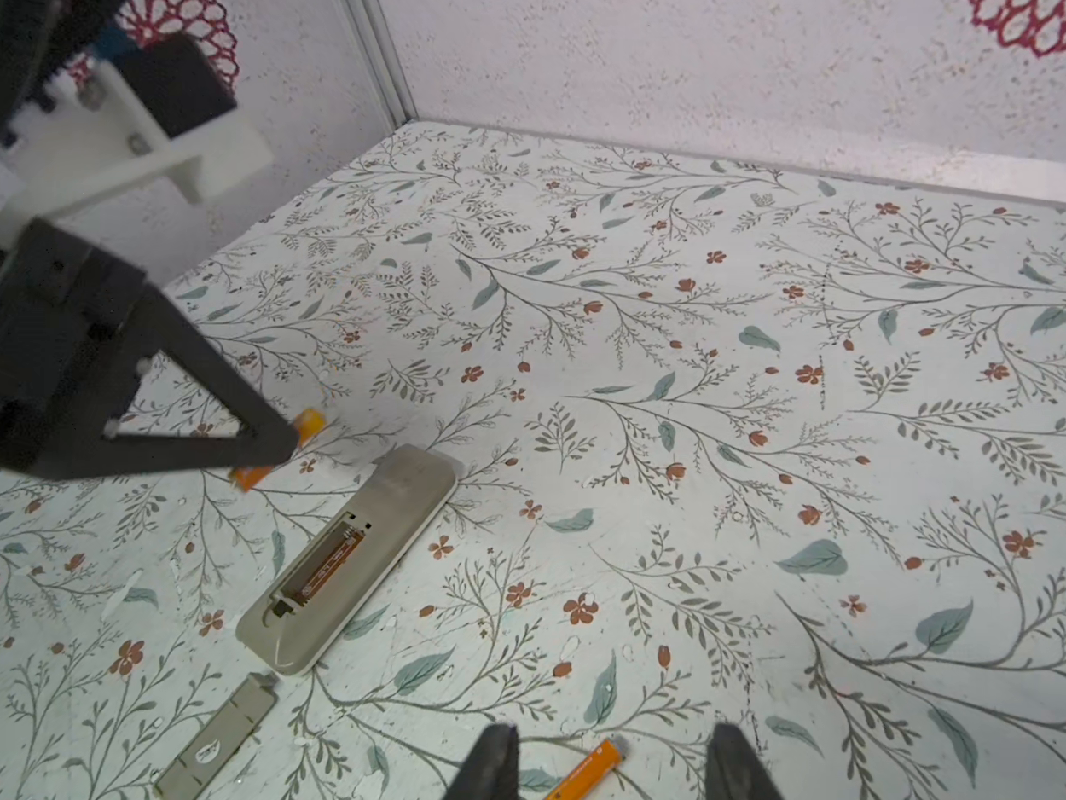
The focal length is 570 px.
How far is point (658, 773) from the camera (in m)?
0.242
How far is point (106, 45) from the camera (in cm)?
19.0
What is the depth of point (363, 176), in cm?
66.8
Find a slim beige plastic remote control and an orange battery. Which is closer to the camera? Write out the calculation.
Slim beige plastic remote control: pixel (297, 619), depth: about 29.1 cm
Orange battery: pixel (598, 765), depth: about 24.0 cm
Comparison: 24.0 < 29.1
Closer to the camera: orange battery
